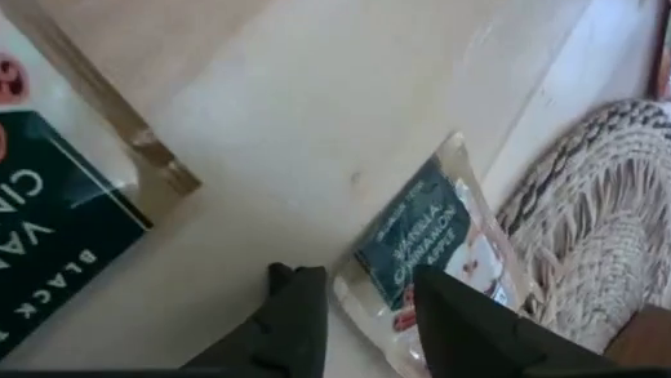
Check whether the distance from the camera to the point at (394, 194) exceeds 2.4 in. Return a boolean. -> true
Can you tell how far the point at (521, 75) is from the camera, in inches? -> It's 5.4 in away.
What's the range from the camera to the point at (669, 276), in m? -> The point at (669, 276) sits about 0.341 m away.
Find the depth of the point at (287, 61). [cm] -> The point at (287, 61) sits about 8.2 cm away.
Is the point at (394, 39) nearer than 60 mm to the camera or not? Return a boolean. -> false
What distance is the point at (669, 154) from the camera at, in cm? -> Roughly 25.4 cm.
